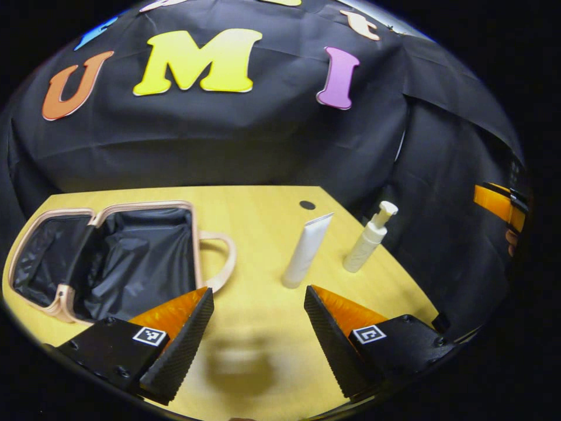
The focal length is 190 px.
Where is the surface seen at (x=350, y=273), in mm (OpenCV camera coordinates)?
(157, 155, 368)

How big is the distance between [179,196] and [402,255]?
0.94 meters

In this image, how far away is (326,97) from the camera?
51.0cm

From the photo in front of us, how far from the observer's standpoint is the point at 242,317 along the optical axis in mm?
242

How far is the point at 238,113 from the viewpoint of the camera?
0.46m

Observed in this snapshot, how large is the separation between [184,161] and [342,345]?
22.78 inches

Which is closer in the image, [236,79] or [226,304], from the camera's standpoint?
[226,304]

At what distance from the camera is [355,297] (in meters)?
0.31

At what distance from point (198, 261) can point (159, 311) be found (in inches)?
6.70

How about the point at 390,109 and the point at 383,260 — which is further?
the point at 390,109

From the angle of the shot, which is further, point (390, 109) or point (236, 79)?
point (390, 109)

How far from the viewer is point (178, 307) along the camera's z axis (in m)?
0.09

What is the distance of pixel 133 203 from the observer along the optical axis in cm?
31.1

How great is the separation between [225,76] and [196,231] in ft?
1.55

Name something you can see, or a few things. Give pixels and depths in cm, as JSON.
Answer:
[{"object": "pale wooden counter", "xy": [262, 234], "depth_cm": 42.8}, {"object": "white pump bottle", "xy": [369, 238], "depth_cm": 32.0}, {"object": "white squeeze tube", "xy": [306, 250], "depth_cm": 25.7}]

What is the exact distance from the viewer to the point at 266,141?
1.784ft

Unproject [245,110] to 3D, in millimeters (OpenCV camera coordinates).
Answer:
(-93, -326, 460)

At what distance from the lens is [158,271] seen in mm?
264
